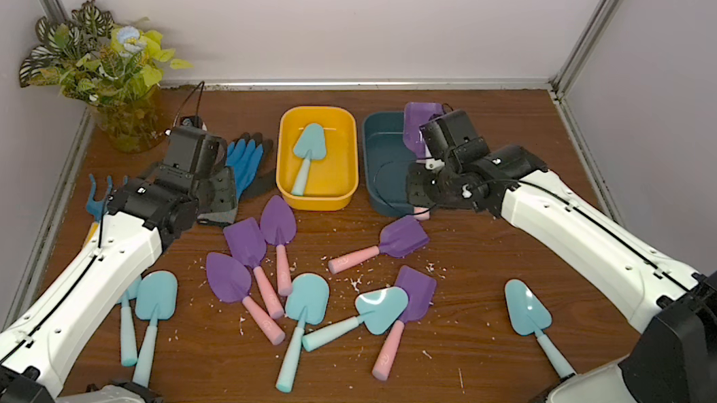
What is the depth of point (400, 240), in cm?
95.8
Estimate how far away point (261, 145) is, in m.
1.090
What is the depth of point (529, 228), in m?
0.547
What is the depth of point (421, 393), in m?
0.797
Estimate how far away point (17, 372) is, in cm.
40.8
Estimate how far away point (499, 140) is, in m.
1.126
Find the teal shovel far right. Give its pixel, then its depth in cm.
(528, 316), 85.7 cm
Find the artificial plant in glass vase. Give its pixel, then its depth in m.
(113, 65), 0.996 m
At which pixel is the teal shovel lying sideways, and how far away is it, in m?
(377, 309), 0.875 m
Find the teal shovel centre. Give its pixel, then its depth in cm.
(307, 298), 88.4 cm
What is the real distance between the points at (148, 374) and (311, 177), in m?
0.472
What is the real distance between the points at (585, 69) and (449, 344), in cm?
74.3
